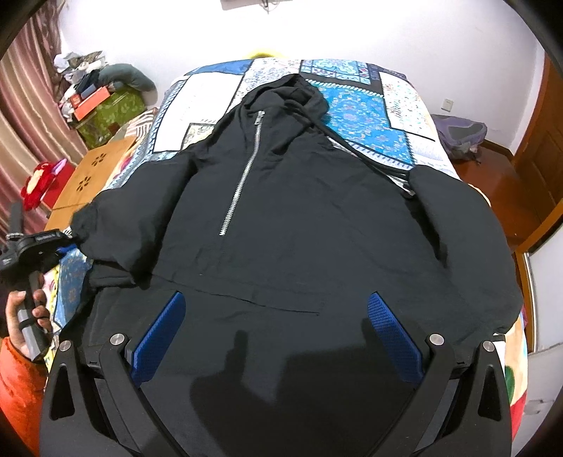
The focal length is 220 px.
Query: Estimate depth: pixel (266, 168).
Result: 27.3 cm
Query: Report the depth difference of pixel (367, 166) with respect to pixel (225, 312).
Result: 8.4 cm
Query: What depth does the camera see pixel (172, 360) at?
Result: 16.1 cm
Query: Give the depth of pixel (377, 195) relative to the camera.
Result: 25.2 cm
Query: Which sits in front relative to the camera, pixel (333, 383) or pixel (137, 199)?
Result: Pixel (333, 383)
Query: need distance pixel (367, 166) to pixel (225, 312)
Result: 25.5 cm
